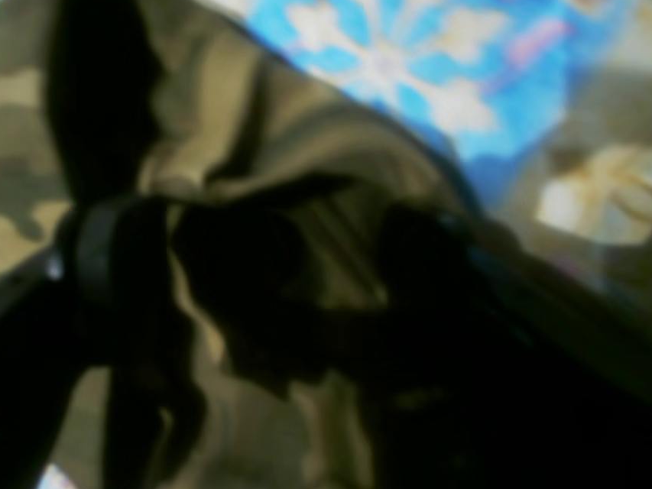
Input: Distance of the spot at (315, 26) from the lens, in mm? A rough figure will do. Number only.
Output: 124
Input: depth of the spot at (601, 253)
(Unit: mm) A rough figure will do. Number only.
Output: 112
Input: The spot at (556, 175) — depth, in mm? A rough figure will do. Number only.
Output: 113
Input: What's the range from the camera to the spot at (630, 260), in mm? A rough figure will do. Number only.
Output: 110
